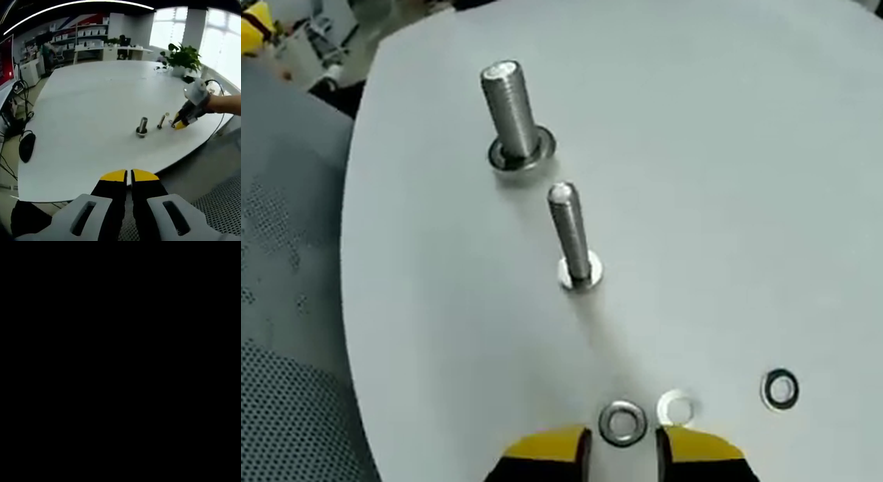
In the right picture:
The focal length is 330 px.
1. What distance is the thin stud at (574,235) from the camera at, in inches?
4.6 inches
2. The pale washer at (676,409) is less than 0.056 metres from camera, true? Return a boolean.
false
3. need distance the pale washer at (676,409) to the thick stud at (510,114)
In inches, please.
5.9 inches
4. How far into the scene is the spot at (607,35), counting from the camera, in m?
0.272 metres
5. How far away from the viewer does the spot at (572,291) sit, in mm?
147 millimetres
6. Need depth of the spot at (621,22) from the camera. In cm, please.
28.7 centimetres
